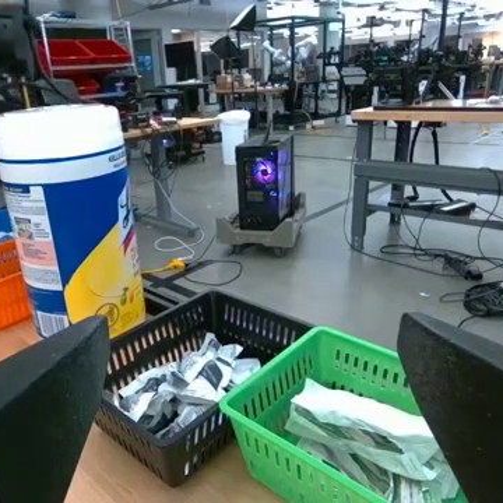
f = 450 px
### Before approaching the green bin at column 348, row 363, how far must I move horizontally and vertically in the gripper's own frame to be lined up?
Shift 8.7 cm right and 12.8 cm down.

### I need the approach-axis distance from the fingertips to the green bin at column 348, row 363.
About 17.2 cm.

